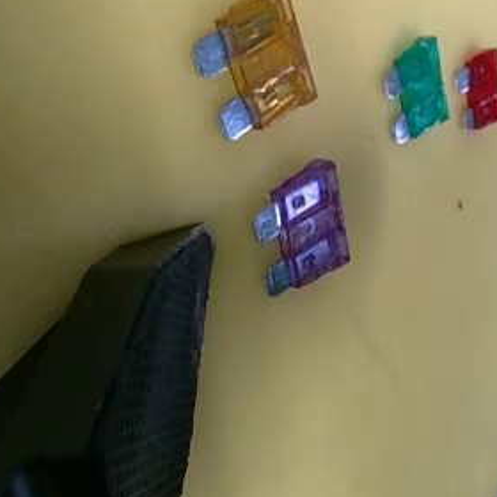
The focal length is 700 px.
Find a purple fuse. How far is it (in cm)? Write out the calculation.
Pixel: (309, 222)
Edge pixels: (293, 176), (310, 281)
Size in pixels = √((310 − 293)² + (281 − 176)²) = 106 px
Physical size ≈ 1.7 cm
Distance from the camera = focal length × physical size ÷ size in pixels = 700 × 1.7 ÷ 106 = 11.2 cm
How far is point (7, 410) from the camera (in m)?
0.065
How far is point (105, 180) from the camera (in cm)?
8.3
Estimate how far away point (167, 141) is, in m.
0.090
